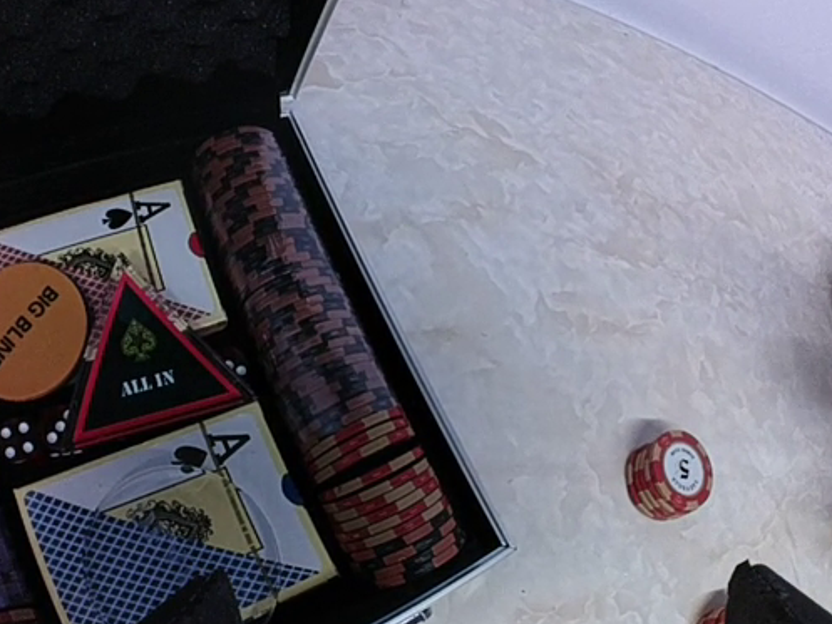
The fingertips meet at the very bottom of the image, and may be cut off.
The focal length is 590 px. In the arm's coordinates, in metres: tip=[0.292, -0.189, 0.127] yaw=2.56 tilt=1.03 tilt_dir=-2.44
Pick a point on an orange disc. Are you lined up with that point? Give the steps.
Orange disc: pixel (22, 333)
Going straight down, the gripper lands at: (356, 615)
Offset right in the image ~ -0.122 m
Offset up in the image ~ 0.072 m
Image right, in the arm's axes = (cos(yaw), sin(yaw)) = (cos(2.56), sin(2.56)) = (-0.836, 0.549)
Image up, in the arm's axes = (-sin(yaw), cos(yaw)) = (-0.549, -0.836)
Move = offset right * image right + offset up * image up = -0.122 * (-0.836, 0.549) + 0.072 * (-0.549, -0.836) = (0.062, -0.127) m
Goal = tip + move = (0.292, -0.189) + (0.062, -0.127) = (0.354, -0.316) m
Distance to move = sqrt(0.062**2 + (-0.127)**2) = 0.141 m
Lined up (within 0.02 m)? 0.141 >= 0.02, so no
